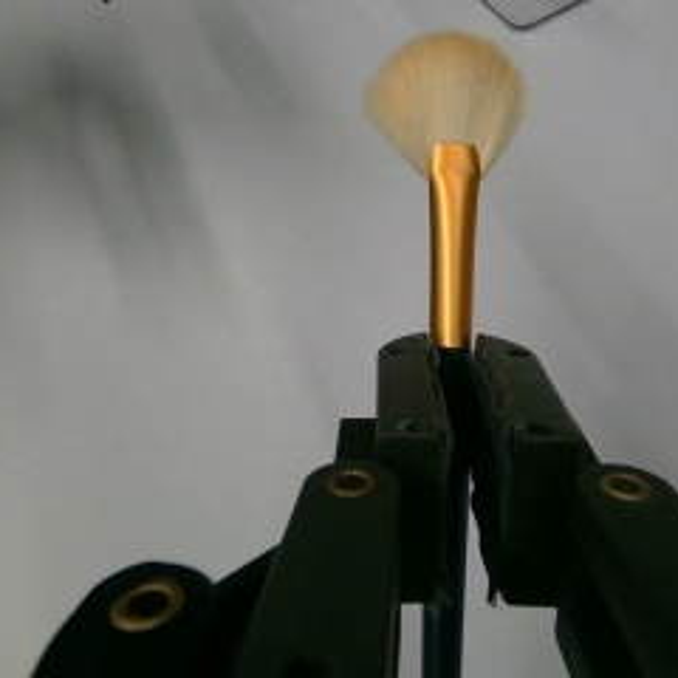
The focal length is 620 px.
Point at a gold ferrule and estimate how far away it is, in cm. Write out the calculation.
Position in the image: (453, 170)
Edge pixels: (454, 145), (454, 346)
Span in pixels = 346 - 145 = 201 px
Real span ~ 3.0 cm
Depth = focal length * real span / span in pixels = 620 * 3.0 / 201 = 9.3 cm
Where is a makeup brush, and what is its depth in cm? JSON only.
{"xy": [444, 88], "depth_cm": 9.1}
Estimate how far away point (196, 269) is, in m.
0.24
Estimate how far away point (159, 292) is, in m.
0.24
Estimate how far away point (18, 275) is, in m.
0.26
